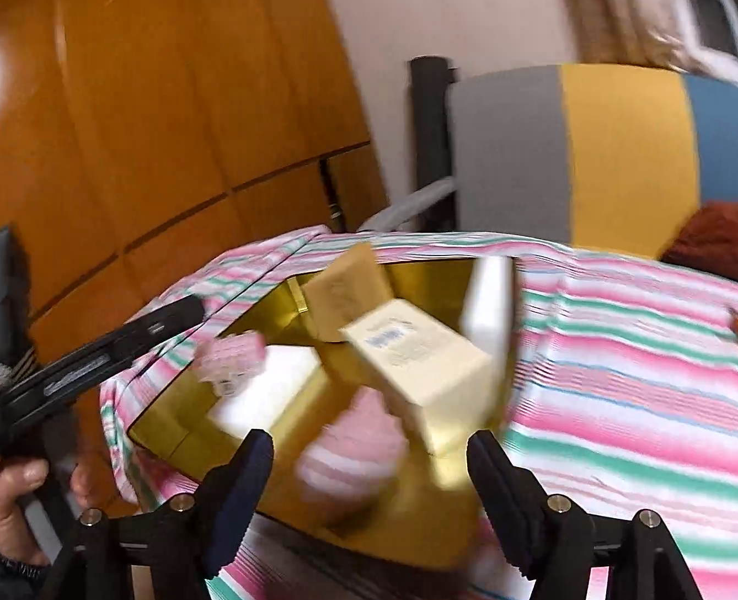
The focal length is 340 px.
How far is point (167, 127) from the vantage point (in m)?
0.75

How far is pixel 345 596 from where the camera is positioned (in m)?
0.12

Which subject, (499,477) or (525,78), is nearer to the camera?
(499,477)

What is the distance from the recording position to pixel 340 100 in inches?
49.49

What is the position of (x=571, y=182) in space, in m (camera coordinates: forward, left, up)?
(0.774, -0.549, 0.340)

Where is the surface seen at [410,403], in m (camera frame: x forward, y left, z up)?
(0.166, -0.021, -0.052)

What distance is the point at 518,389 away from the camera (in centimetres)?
22.3

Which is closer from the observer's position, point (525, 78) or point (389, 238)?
point (389, 238)

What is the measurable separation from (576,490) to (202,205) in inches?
40.73

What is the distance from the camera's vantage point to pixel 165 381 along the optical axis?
1.212ft

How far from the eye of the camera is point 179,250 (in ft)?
2.77

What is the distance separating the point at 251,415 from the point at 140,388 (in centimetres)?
24.8

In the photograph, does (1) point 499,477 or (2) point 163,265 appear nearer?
(1) point 499,477

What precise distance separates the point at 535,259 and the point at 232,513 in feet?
1.33

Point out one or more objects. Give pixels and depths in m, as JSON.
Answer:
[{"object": "slab", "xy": [271, 391], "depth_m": 0.260}, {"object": "carton", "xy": [420, 364], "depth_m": 0.184}]

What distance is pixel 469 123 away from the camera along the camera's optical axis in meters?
0.93

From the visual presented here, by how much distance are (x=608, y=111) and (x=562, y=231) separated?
1.278 ft

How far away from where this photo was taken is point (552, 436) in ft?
0.58
